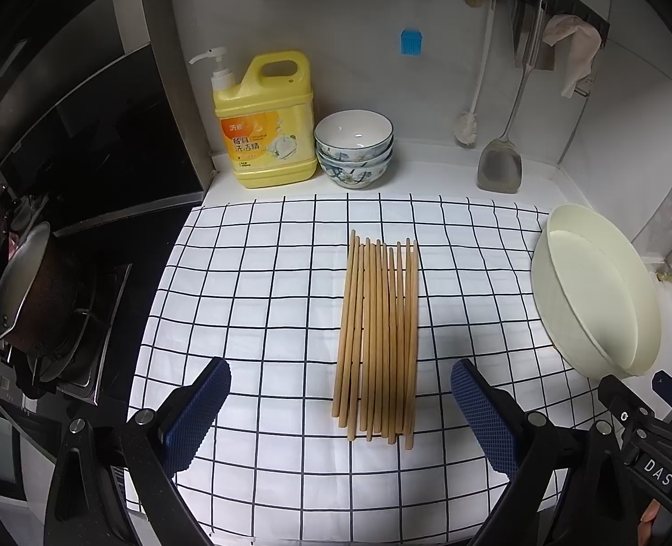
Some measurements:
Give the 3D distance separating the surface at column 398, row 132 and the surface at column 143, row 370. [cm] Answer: I'd say 53.3 centimeters.
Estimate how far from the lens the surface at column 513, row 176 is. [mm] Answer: It's roughly 394 millimeters from the lens.
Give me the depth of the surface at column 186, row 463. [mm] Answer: I'd say 61 millimeters.
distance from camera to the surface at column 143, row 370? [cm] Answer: Around 24.8 centimeters.
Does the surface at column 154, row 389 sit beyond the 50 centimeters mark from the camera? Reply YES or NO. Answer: NO
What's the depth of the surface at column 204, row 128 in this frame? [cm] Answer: Roughly 41.2 centimeters from the viewpoint.
